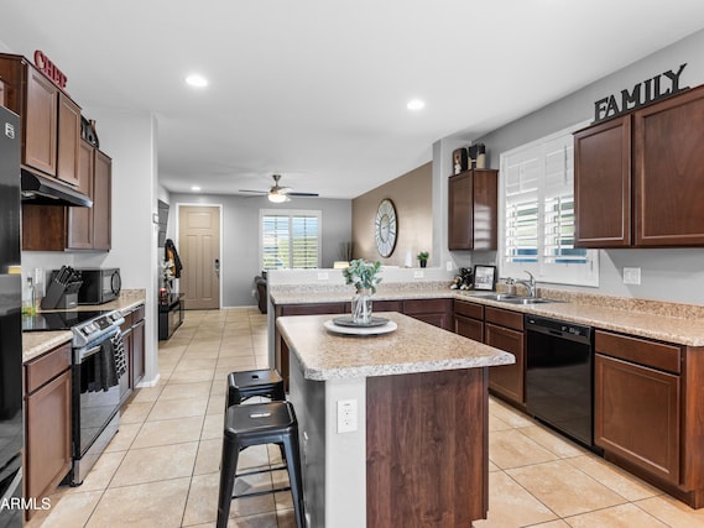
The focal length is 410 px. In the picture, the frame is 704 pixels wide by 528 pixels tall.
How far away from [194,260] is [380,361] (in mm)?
8475

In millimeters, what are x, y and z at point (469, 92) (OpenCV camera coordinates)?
(1004, -1466, 3455)

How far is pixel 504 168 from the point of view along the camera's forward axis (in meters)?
4.34

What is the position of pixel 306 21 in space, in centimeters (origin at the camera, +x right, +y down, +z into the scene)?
(-27, -145, 244)

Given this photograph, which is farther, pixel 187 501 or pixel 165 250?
pixel 165 250

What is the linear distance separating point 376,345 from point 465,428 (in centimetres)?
51

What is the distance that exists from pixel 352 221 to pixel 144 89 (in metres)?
6.98

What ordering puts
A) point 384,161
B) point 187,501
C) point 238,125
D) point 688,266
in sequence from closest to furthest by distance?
1. point 187,501
2. point 688,266
3. point 238,125
4. point 384,161

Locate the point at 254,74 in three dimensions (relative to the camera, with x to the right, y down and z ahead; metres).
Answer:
(-0.76, -1.47, 3.17)

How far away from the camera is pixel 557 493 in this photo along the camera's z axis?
222 cm

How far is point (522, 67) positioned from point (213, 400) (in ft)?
12.2

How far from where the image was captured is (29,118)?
2246 mm

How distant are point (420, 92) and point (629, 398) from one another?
2.73 metres

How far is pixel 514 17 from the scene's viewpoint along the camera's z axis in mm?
2374

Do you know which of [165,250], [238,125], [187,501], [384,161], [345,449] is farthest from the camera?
[165,250]

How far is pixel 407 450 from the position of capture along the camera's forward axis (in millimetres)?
1637

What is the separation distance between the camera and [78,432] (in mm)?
2332

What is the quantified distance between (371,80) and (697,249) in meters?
2.54

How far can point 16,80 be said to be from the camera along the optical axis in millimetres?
2206

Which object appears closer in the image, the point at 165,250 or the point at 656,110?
the point at 656,110

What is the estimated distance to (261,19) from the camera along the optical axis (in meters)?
2.42

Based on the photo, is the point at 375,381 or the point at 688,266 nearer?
the point at 375,381

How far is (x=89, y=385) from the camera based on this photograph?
8.02 feet
